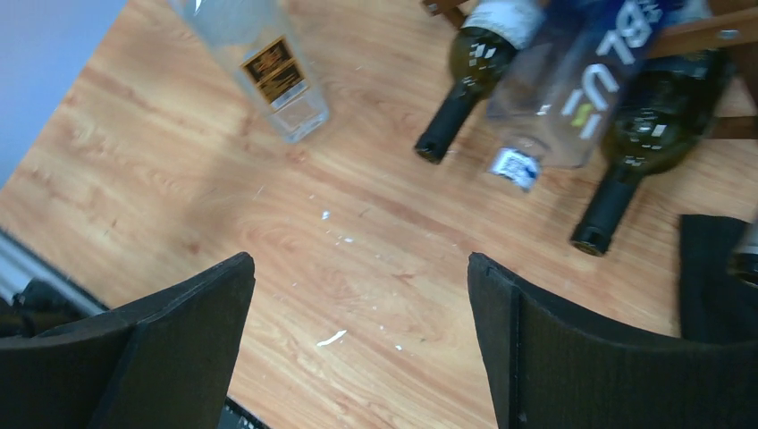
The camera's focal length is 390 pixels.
teleop check: sideways distance from claw to the black whisky label at column 272, row 69, in cm? 8.5 cm left
how far ahead along the gripper direction is the wine bottle at column 498, row 27
(Unit: cm) 25.2 cm
Is the wine bottle at column 498, row 27 to the gripper's left or to its right? right
What distance separates the black whisky label at column 272, row 69 from the camera, in cm? 33.6 cm
How far is the dark bottle at column 664, row 121 from where the fingertips are, in cm? 28.0 cm
